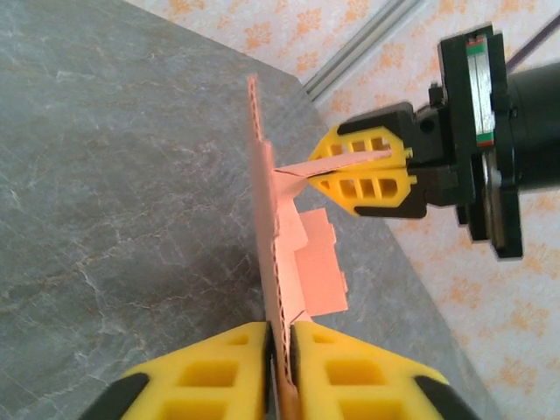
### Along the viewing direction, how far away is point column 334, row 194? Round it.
I'd say 19 centimetres.

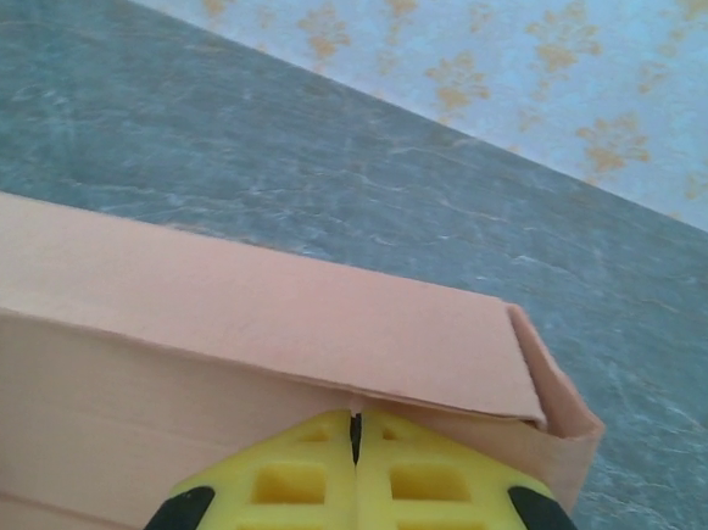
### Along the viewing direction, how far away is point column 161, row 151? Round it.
I'd say 31 centimetres.

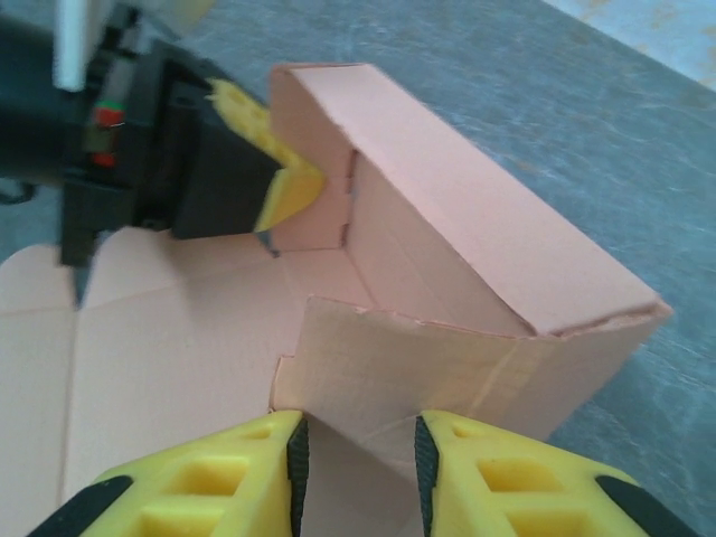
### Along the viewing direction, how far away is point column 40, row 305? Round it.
I'd say 20 centimetres.

